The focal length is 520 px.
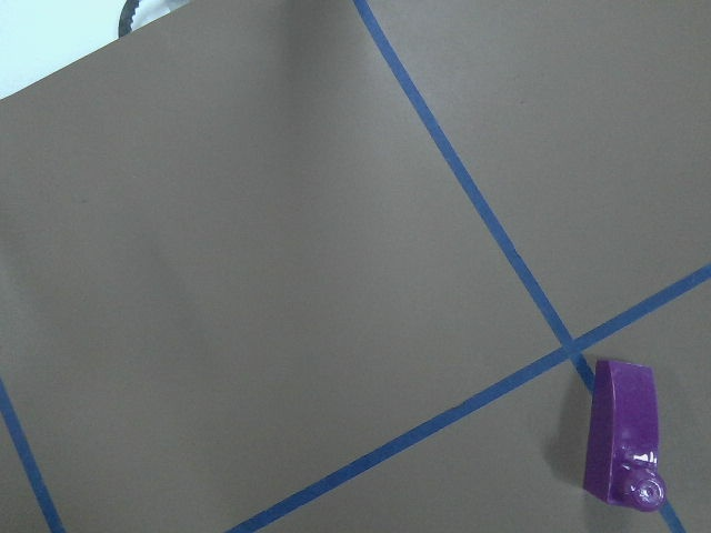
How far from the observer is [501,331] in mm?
394

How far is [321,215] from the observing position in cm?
41.4

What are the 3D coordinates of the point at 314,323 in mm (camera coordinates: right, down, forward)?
(-32, 42, 400)

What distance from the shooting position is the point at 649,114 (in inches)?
16.44

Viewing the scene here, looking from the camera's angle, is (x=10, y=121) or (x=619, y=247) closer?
(x=619, y=247)

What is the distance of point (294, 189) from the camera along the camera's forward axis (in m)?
0.42

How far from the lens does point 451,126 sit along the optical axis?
422 millimetres

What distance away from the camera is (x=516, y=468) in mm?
378

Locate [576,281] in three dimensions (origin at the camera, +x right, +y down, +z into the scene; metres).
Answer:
(0.169, 0.009, 0.398)

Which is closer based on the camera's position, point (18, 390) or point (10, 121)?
point (18, 390)

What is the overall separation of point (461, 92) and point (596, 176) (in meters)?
0.13

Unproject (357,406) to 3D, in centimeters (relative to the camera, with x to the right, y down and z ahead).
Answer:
(0.1, 10.4, 38.9)

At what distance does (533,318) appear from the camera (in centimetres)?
39.5

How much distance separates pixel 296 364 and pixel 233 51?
268 mm

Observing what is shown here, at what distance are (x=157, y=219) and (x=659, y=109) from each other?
0.42m

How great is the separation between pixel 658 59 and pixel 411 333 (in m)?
0.30

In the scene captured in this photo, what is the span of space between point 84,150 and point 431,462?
37.3cm

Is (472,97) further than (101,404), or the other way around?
(472,97)

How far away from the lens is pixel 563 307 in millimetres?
396

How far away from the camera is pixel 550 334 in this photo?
15.45 inches

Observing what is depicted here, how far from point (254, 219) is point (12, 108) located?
23.3 cm
